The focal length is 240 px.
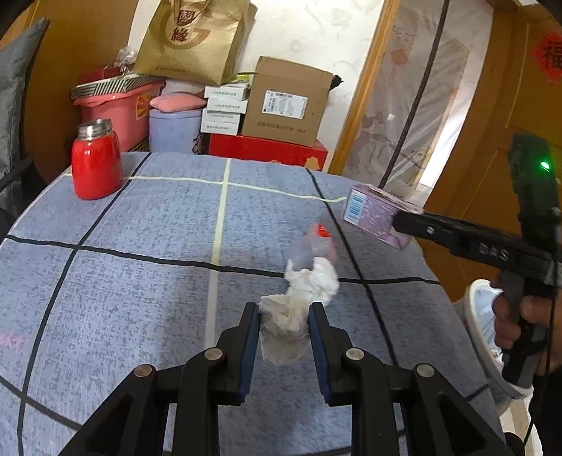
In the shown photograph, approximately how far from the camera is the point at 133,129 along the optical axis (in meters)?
0.59

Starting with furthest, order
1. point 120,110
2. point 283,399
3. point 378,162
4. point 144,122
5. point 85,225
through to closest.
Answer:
point 378,162, point 144,122, point 120,110, point 85,225, point 283,399

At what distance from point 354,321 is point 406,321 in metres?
0.06

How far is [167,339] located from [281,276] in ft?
0.39

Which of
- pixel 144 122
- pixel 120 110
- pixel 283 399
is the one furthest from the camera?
pixel 144 122

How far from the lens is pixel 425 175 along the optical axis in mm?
1295

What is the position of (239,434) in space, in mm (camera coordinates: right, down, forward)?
(-27, 125, 102)

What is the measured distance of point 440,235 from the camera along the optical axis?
0.473 ft

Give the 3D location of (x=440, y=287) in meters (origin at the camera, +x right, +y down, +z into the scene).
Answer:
(0.221, 0.078, 0.266)

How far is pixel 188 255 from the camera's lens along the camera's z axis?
215 millimetres

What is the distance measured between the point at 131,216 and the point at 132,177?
0.11 metres

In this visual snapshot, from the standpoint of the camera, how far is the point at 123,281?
0.17 metres

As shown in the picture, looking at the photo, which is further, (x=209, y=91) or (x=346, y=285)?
(x=209, y=91)

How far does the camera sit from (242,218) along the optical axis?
0.927ft

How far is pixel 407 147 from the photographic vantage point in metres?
1.19

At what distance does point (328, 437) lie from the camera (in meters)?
0.11

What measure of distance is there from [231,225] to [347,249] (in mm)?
142

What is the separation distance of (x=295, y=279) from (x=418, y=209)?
141 millimetres

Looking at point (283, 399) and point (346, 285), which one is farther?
point (346, 285)

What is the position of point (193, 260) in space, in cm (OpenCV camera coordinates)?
(-8.3, 3.0, 21.0)

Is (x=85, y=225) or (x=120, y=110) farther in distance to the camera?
(x=120, y=110)

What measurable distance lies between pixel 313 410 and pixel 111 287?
189 millimetres

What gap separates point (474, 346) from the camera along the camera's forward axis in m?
0.20
